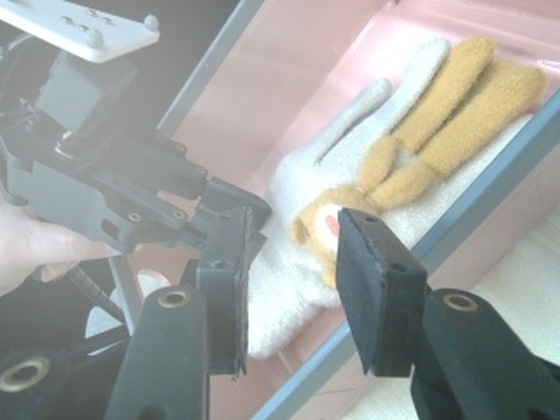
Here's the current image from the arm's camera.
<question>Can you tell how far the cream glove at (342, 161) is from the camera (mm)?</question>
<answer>about 204 millimeters</answer>
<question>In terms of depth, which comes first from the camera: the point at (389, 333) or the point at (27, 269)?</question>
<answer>the point at (389, 333)</answer>
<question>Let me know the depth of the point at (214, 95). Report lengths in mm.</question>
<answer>about 255 millimeters</answer>
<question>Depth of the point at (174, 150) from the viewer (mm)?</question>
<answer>about 227 millimeters</answer>
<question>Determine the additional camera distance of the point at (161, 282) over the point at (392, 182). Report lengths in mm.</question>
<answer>about 75 millimeters</answer>
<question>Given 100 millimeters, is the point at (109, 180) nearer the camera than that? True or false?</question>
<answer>false</answer>
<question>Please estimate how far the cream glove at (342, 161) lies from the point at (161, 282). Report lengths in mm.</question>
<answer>about 147 millimeters</answer>
